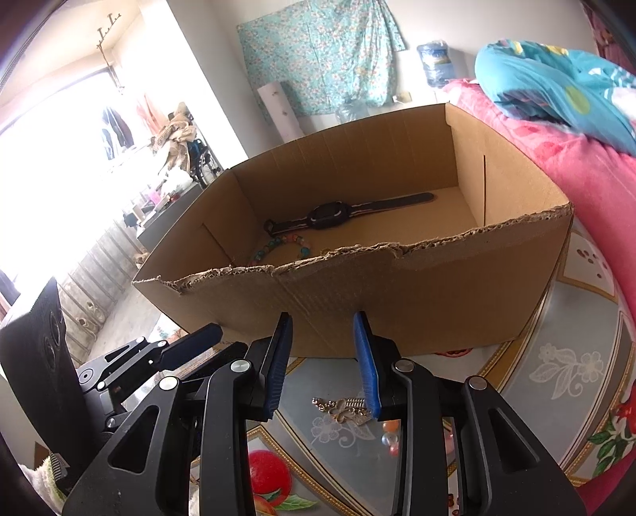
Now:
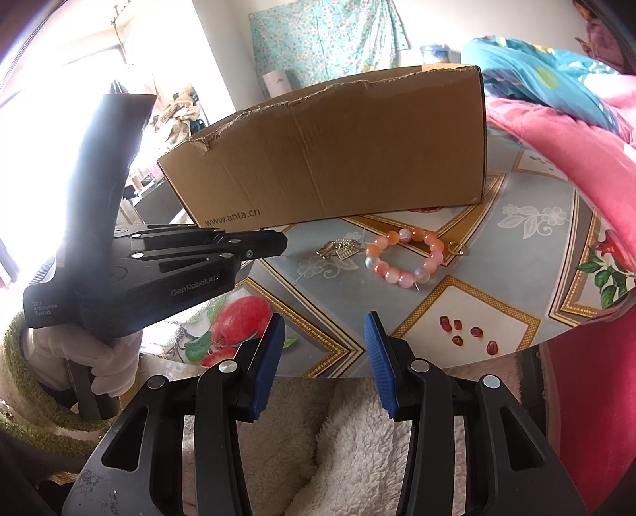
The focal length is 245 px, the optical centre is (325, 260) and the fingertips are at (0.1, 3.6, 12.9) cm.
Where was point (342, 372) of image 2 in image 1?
out of view
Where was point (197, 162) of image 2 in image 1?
[175, 299]
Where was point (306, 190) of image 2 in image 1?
[310, 340]
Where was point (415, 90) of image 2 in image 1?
[474, 255]
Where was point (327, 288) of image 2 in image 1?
[345, 458]
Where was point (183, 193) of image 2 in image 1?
[169, 314]
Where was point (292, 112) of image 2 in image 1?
[280, 281]
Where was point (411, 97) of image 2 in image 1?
[464, 261]
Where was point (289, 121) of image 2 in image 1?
[278, 288]
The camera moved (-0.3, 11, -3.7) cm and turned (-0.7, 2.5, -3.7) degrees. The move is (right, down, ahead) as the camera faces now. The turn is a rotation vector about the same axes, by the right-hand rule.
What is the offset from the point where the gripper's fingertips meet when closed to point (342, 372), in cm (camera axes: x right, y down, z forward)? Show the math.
Same point in image 1: out of view, so can't triangulate
Estimated depth ≈ 11.6 cm
Right of the camera ≈ 0.9 cm
Down from the camera ≈ 5.8 cm
From the fingertips = (right, down, depth) - fingertips = (0.9, 5.8, 11.6) - (0.1, 3.6, 12.9) = (0.8, 2.2, -1.3) cm
Between the fingers? maybe
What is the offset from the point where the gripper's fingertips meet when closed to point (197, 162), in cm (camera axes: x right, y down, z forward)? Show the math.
Same point in image 1: (175, 299)
Lens distortion: too large to triangulate
Estimated depth ≈ 18.8 cm
Right of the camera ≈ -11.7 cm
Down from the camera ≈ -9.0 cm
From the fingertips = (right, down, depth) - fingertips = (-11.7, -9.0, 18.8) - (0.1, 3.6, 12.9) = (-11.8, -12.6, 5.9) cm
Between the fingers? no
